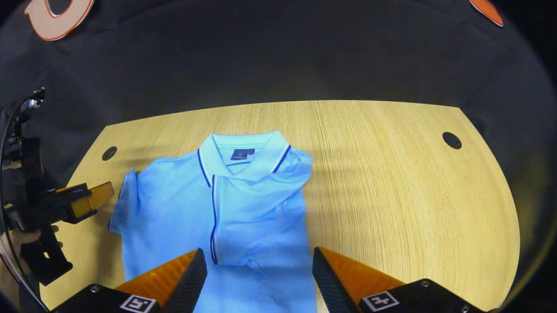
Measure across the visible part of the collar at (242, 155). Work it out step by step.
Real size ≈ 16.4 cm
Edge pixels: (199, 161), (288, 150)
Apparent size = √((288 − 199)² + (161 − 150)²) = 90 px
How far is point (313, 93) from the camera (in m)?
0.434
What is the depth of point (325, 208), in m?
0.281
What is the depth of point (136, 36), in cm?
27.2
